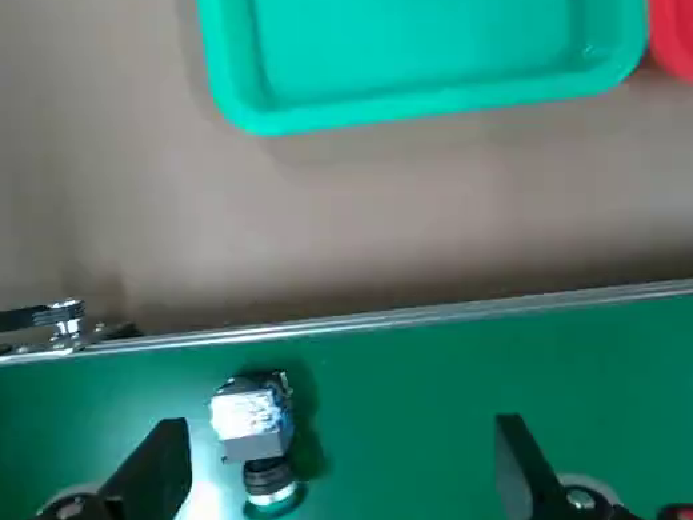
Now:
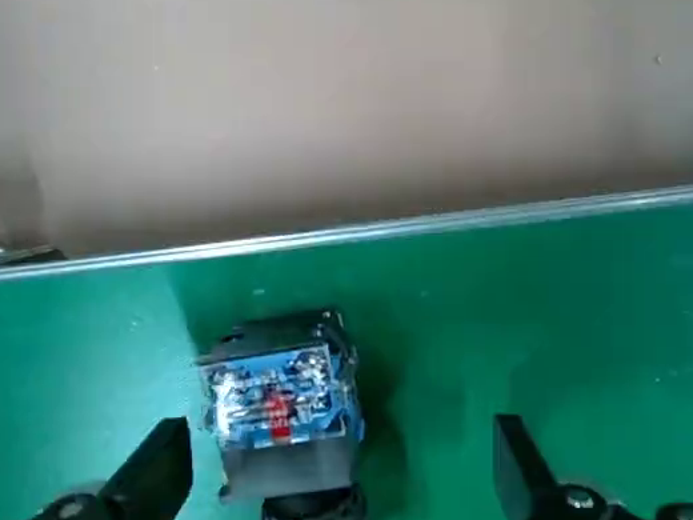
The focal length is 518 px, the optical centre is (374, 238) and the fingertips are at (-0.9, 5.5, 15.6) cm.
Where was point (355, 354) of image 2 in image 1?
[290, 393]
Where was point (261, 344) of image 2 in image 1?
[241, 389]
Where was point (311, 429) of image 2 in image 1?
[263, 429]
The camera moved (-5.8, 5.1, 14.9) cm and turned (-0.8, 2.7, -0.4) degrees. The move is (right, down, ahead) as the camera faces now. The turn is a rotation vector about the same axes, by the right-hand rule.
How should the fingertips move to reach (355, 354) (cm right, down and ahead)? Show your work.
In image 1: (290, 393)
Lens distortion: small
Corrected for the turn = (290, 393) rotated by (0.8, -2.7, 0.4) degrees = (264, 386)
Disparity in x = 264 - 355 = -91 px
Pixels from centre = 264 - 374 = -110 px
Depth = (focal length × move right - pixels from centre × move ahead) / disparity = (518 × (-5.8) - (-110) × 14.9) / (-91) = (-3004.4 - (-1639)) / (-91) = -1365.4 / (-91) = 15.0 cm
Right of the camera = (x - centre x) × depth / focal length = (355 - 374) × 15.0 / 518 = -0.6 cm
Down from the camera = (y - centre y) × depth / focal length = (354 - 238) × 15.0 / 518 = 3.4 cm
Offset = (right, down, depth) - fingertips = (-0.6, 3.4, 15.0) - (-0.9, 5.5, 15.6) = (0.3, -2.1, -0.6) cm
Between the fingers? no
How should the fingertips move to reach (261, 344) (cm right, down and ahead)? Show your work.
In image 1: (241, 389)
Lens distortion: small
Corrected for the turn = (241, 389) rotated by (0.8, -2.7, 0.4) degrees = (214, 382)
Disparity in x = 214 - 261 = -47 px
Pixels from centre = 214 - 374 = -160 px
Depth = (focal length × move right - pixels from centre × move ahead) / disparity = (518 × (-5.8) - (-160) × 14.9) / (-47) = (-3004.4 - (-2384)) / (-47) = -620.4 / (-47) = 13.2 cm
Right of the camera = (x - centre x) × depth / focal length = (261 - 374) × 13.2 / 518 = -2.9 cm
Down from the camera = (y - centre y) × depth / focal length = (344 - 238) × 13.2 / 518 = 2.7 cm
Offset = (right, down, depth) - fingertips = (-2.9, 2.7, 13.2) - (-0.9, 5.5, 15.6) = (-2.0, -2.8, -2.4) cm
Between the fingers? no
